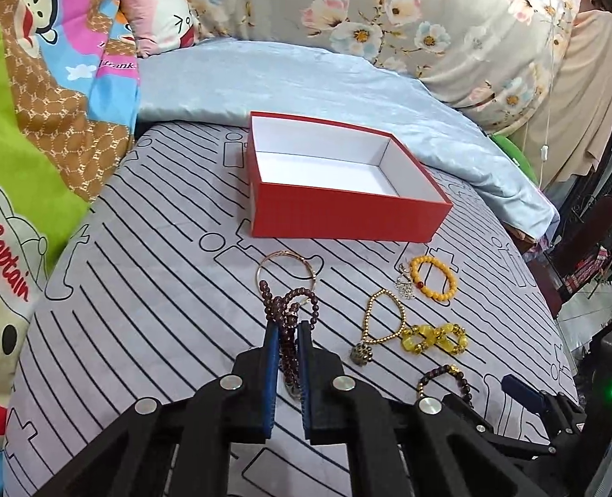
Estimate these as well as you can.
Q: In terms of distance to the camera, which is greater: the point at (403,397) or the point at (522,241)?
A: point at (522,241)
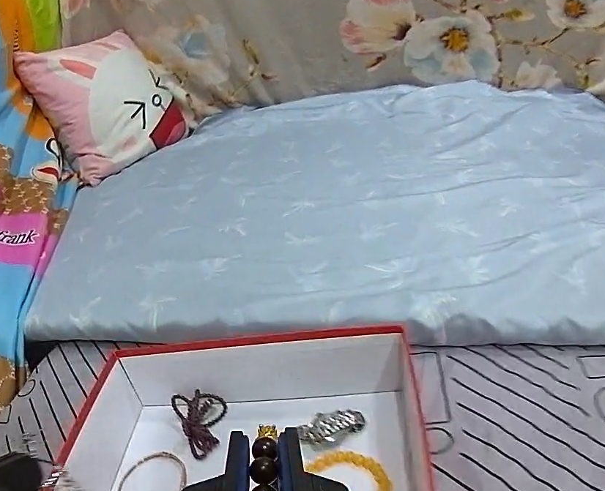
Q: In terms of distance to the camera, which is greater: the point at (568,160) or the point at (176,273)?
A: point at (568,160)
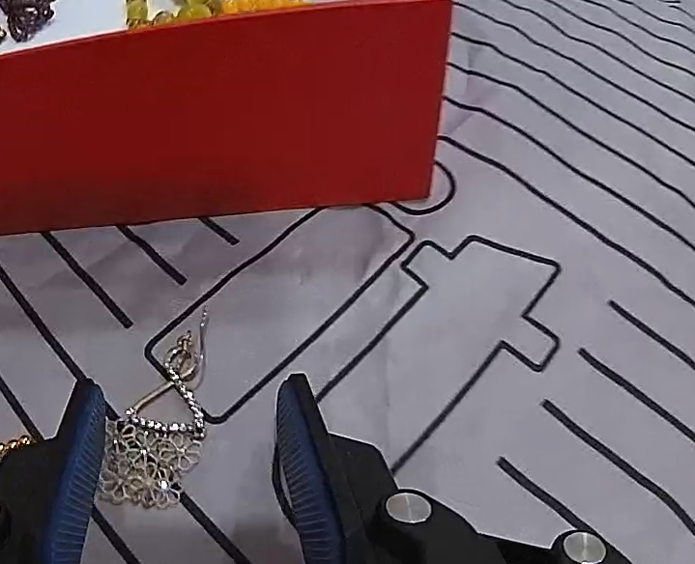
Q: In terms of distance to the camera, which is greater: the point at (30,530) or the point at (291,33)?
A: point at (291,33)
